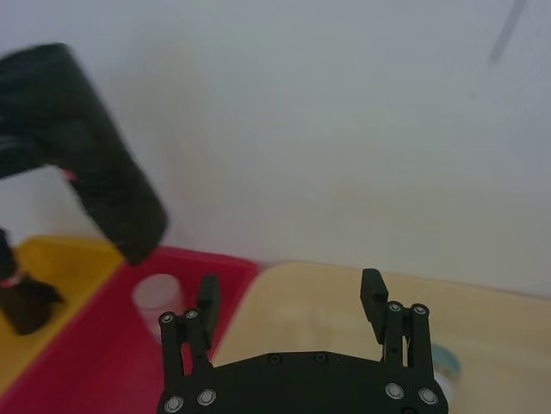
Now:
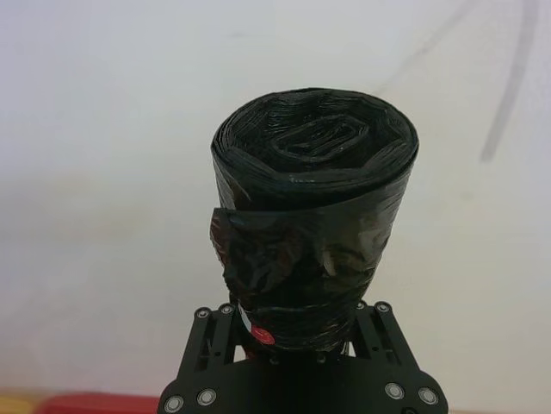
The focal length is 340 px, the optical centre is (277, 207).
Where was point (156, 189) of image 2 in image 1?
[214, 84]
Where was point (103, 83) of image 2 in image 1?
out of view
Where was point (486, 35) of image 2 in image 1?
out of view
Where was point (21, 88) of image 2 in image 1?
out of view
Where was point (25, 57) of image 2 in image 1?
out of view
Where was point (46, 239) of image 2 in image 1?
[131, 125]
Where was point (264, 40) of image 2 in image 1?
out of view
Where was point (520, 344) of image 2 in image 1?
[504, 229]
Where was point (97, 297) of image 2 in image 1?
[169, 173]
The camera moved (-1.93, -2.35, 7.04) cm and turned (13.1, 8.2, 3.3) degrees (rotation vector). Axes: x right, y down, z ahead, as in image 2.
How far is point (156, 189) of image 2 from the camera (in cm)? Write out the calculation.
Same point in image 1: (214, 84)
Lens distortion: small
Corrected for the turn = (214, 84) rotated by (-13.1, -8.2, -3.3) degrees = (162, 169)
Shift in y = 169 - 189 = -20 px
Pixels from centre = 169 - 207 = -38 px
Depth = (focal length * move down - pixels from centre * move ahead) / shift = (340 * (-2.35) - (-38) * 7.04) / (-20) = (-799 - (-267.52)) / (-20) = -531.48 / (-20) = 26.6 cm
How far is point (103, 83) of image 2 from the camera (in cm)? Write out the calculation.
Same point in image 1: out of view, so can't triangulate
Estimated depth ~ 23.3 cm
